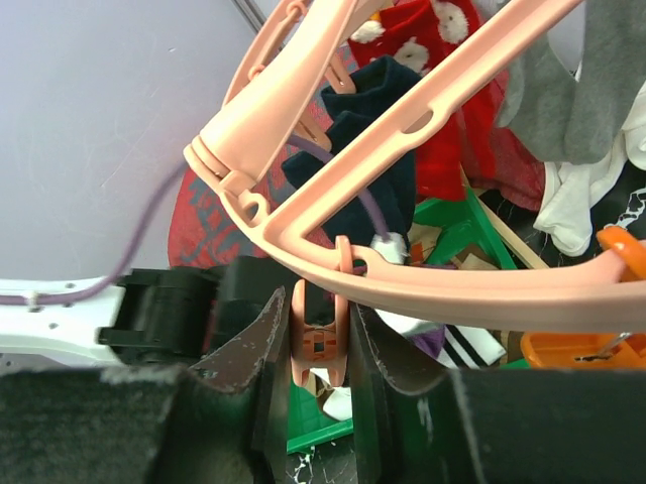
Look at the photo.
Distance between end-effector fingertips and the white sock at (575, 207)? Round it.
Looks like 0.42 m.
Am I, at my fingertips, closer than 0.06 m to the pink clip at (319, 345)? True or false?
True
